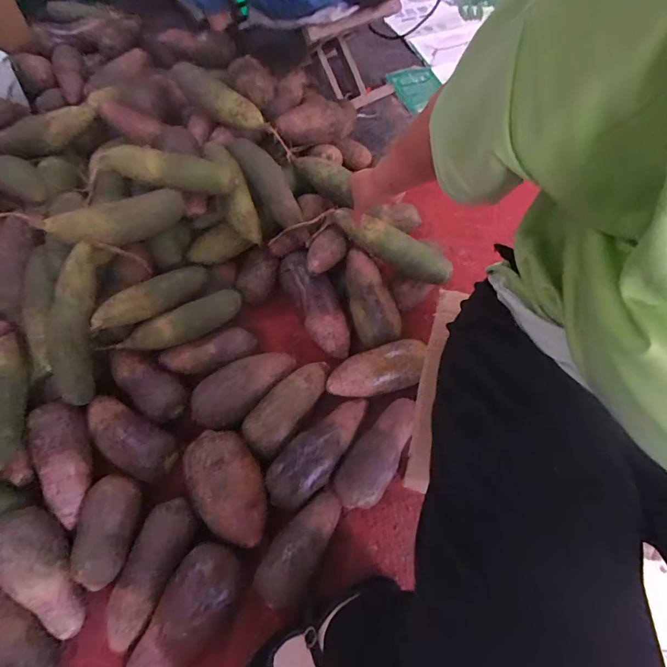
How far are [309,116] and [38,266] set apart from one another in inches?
21.21

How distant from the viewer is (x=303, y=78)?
1.033 meters

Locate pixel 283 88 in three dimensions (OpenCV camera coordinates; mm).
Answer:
(-121, -596, 993)

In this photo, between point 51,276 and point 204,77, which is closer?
point 51,276

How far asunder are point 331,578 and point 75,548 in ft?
1.072

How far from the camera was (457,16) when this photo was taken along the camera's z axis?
1313 millimetres

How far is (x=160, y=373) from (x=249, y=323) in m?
0.168

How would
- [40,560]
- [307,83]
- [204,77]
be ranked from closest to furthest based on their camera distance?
1. [40,560]
2. [204,77]
3. [307,83]

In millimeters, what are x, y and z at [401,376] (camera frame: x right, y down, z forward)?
(105, 66, 634)

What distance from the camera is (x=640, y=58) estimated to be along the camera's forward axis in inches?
5.28

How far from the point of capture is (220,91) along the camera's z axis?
717 millimetres

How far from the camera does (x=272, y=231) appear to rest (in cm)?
73.6

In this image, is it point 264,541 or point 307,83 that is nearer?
point 264,541

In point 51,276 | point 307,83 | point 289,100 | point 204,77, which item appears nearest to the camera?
point 51,276

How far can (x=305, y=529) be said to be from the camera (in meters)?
0.539

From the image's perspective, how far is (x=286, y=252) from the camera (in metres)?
0.715

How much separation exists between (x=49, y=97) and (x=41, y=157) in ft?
1.077

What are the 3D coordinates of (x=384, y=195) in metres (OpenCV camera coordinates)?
(0.070, -0.189, 0.559)

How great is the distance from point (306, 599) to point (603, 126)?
1.825 ft

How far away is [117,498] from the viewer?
53.5 cm

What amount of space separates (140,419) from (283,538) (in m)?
0.262

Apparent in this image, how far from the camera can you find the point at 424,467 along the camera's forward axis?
0.420 m
